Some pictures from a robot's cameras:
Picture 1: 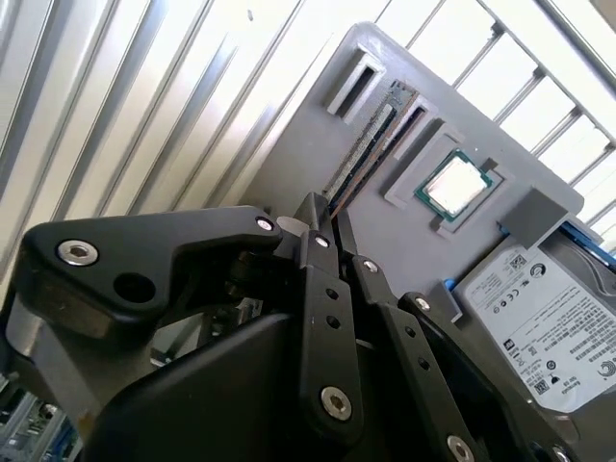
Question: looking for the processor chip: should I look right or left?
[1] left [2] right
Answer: [2]

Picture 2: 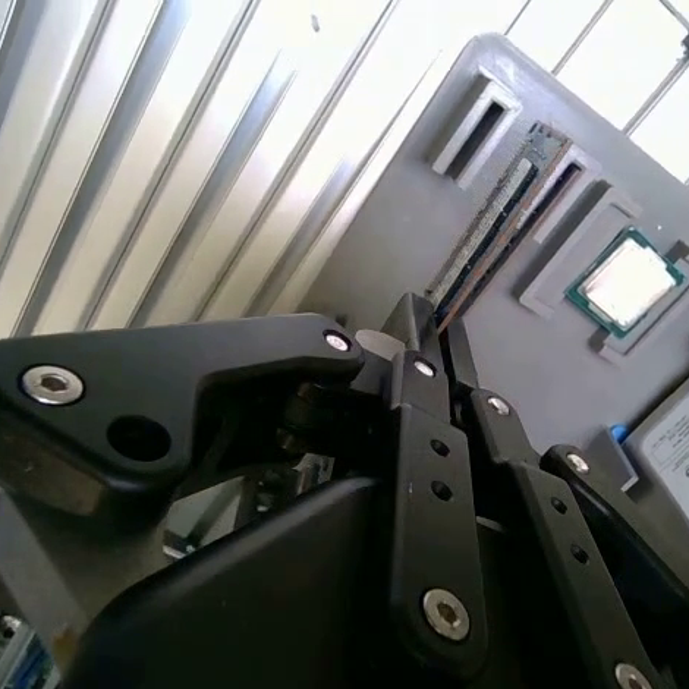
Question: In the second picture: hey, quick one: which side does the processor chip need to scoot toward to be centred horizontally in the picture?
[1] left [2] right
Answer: [1]

